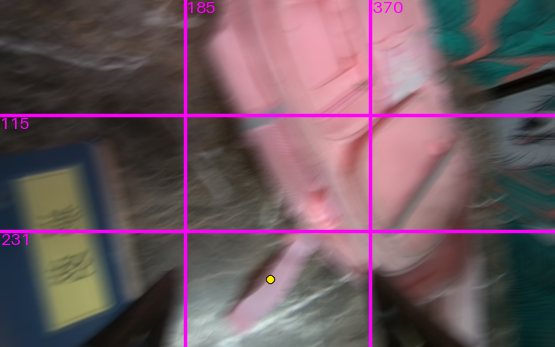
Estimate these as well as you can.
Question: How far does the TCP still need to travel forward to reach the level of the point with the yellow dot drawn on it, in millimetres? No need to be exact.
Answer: About 63 millimetres.

